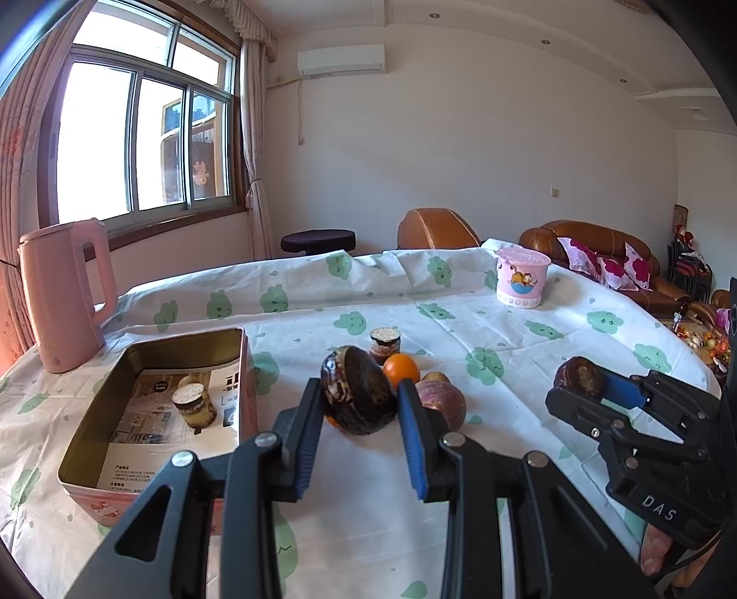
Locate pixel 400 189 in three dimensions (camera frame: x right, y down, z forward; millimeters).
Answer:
(357, -1122, 2322)

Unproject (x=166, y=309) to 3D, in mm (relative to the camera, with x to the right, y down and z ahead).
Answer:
(-318, -9, 382)

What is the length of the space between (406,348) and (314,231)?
2181 millimetres

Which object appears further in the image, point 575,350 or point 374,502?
point 575,350

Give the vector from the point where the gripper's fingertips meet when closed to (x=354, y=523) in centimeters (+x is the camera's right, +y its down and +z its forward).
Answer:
(-0.3, 9.0, 0.5)

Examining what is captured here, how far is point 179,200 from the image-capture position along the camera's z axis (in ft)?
4.741

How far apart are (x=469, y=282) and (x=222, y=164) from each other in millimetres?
2237

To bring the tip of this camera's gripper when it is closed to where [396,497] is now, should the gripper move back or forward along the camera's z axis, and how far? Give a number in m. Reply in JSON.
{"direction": "forward", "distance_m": 0.022}

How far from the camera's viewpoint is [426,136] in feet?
6.867

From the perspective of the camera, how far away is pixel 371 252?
2571 millimetres

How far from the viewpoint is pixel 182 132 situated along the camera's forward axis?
1.279 m

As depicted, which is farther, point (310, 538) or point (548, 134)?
point (548, 134)

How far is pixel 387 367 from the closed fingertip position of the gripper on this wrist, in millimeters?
119

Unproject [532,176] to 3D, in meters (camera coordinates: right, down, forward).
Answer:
(1.667, -1.346, 2.109)

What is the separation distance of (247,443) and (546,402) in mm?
151

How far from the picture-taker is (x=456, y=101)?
190.7 centimetres

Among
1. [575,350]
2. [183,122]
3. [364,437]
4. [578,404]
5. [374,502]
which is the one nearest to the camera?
[578,404]

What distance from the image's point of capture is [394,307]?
0.426 metres

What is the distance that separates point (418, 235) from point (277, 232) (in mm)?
1511

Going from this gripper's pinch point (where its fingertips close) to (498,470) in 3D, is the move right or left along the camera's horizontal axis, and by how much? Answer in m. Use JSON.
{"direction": "right", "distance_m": 0.040}

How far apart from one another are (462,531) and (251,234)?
2.483 meters

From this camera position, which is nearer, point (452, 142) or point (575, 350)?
point (575, 350)

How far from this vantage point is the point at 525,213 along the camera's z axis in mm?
2274

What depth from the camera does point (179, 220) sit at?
133.7cm

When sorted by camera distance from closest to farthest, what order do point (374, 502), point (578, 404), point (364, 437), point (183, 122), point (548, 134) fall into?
point (578, 404) → point (374, 502) → point (364, 437) → point (183, 122) → point (548, 134)

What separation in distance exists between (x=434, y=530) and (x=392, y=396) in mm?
99

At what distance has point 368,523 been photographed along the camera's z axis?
13.5 cm
